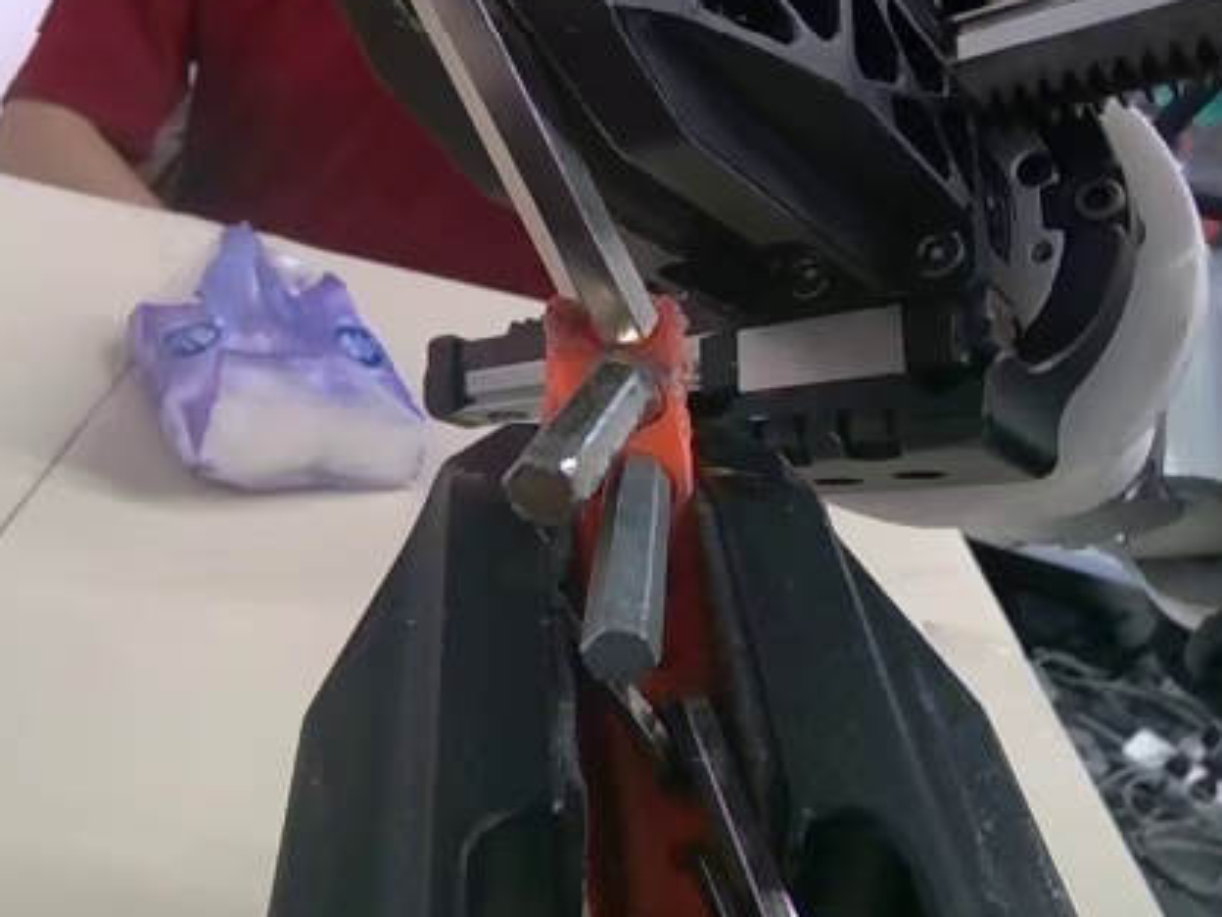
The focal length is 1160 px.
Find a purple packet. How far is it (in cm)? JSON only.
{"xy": [274, 392], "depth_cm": 42.5}
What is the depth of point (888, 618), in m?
0.070
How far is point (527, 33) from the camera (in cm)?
8.0
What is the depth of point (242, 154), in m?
0.850
